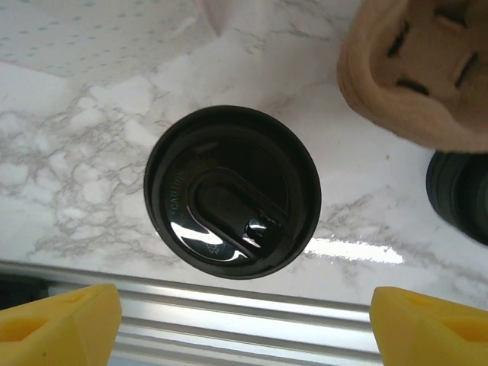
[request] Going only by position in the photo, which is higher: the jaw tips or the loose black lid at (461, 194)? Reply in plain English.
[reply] In the photo, the loose black lid at (461, 194) appears higher than the jaw tips.
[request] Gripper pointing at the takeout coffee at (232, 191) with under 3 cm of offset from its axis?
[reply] Yes.
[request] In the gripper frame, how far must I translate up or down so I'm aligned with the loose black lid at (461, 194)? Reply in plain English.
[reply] The up/down offset of the loose black lid at (461, 194) from the tool axis, in the gripper's frame, is 2.0 cm down.
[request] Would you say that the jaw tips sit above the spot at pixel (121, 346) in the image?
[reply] Yes.
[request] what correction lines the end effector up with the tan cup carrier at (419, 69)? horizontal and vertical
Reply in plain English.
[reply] The planar move that aligns the end effector with the tan cup carrier at (419, 69) is 10.9 cm right and 5.7 cm up.
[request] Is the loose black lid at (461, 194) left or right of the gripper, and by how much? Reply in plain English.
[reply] The off-center distance of the loose black lid at (461, 194) from the gripper centerline is 14.4 cm right.
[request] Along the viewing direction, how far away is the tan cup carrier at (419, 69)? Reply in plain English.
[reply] The tan cup carrier at (419, 69) lies at roughly 18.7 cm from the camera.
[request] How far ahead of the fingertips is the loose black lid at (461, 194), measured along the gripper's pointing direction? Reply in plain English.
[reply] Moving straight along its axis, the tool tip reaches the level of the loose black lid at (461, 194) after 11.0 cm.
